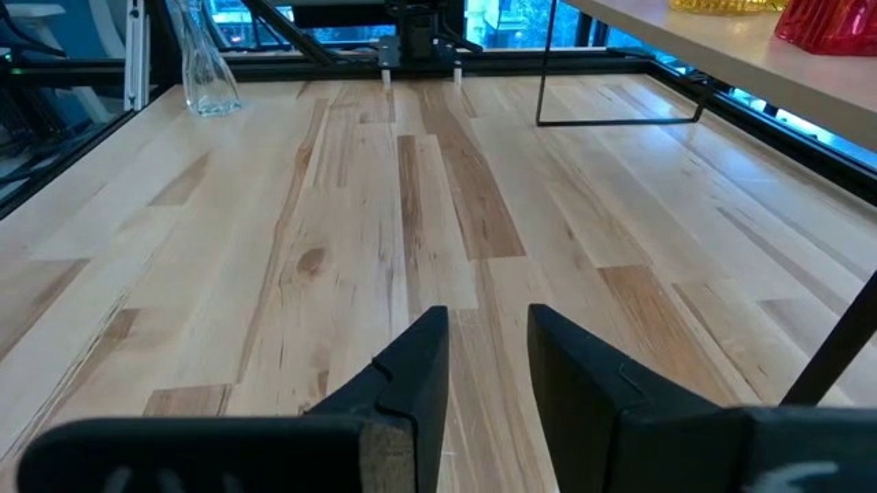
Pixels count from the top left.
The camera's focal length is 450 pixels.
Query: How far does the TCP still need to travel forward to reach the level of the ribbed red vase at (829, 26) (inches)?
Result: Estimated 5.4in.
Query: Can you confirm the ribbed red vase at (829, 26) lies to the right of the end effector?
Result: yes
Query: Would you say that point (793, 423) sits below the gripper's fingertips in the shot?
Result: Yes.
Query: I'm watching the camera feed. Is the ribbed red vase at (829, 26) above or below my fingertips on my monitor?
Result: In the photo, the ribbed red vase at (829, 26) is above the fingertips.
